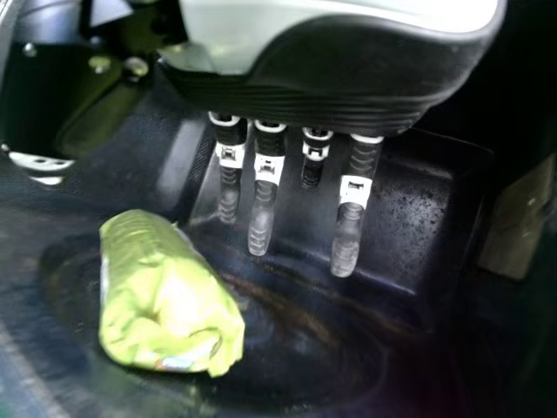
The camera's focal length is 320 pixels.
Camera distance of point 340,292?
30.1 cm
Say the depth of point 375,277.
31.0 cm
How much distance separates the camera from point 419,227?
30.5 cm
